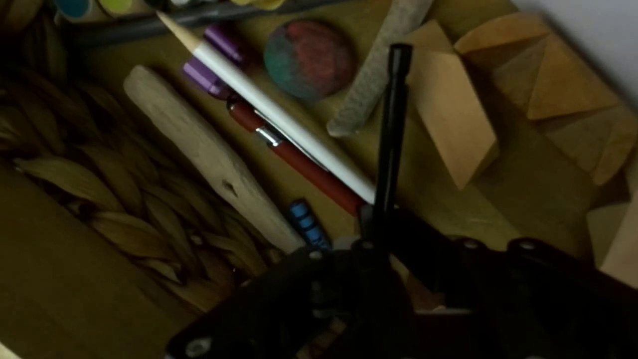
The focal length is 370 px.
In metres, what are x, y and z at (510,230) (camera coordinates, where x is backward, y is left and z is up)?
(-0.173, -0.089, -0.023)

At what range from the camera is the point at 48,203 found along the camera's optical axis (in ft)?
0.46

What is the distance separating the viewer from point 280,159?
0.18m

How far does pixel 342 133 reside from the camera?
0.17 m

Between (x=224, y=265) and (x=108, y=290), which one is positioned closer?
(x=108, y=290)

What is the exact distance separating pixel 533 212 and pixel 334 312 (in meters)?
0.11

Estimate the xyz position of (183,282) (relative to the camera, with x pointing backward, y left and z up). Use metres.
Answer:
(-0.150, 0.057, -0.041)

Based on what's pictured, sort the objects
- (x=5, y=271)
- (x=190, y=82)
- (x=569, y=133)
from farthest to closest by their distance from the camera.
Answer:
1. (x=190, y=82)
2. (x=569, y=133)
3. (x=5, y=271)

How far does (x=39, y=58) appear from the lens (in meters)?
0.16

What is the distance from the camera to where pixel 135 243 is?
148 mm

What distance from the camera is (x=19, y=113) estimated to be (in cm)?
14.9

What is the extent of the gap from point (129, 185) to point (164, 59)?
6.1 cm

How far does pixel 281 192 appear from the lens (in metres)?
0.19

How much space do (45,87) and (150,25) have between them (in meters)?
0.05

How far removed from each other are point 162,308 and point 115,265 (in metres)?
0.02

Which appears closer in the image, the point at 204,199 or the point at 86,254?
the point at 86,254

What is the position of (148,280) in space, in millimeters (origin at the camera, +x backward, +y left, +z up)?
(-143, 67, -38)

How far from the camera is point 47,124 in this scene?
154 millimetres

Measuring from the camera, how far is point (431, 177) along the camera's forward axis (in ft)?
0.56

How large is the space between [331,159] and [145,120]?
9.9 centimetres

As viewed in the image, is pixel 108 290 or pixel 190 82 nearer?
pixel 108 290

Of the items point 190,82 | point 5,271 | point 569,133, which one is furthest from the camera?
point 190,82

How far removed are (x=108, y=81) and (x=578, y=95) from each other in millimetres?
206
